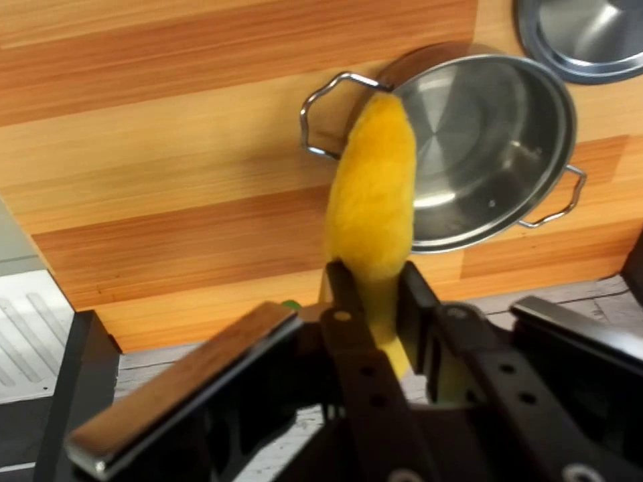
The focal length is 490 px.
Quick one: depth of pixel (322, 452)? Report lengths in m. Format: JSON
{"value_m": 0.082}
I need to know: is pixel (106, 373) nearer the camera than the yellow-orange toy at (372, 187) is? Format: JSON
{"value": false}
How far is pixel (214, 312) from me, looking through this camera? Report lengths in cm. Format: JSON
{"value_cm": 30.1}
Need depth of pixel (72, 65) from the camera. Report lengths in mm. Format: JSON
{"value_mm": 192}
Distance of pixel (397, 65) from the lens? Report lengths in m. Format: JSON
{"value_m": 0.206}
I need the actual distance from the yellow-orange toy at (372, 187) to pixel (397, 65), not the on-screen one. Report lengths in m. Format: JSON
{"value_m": 0.076}
